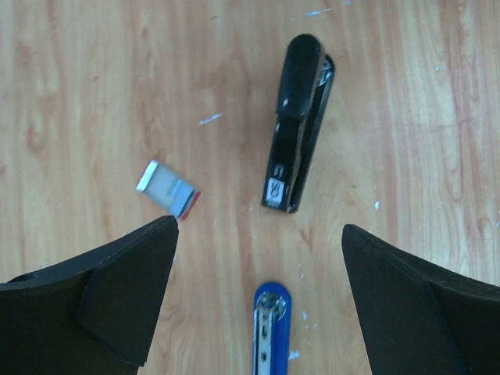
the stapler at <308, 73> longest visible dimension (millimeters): 139
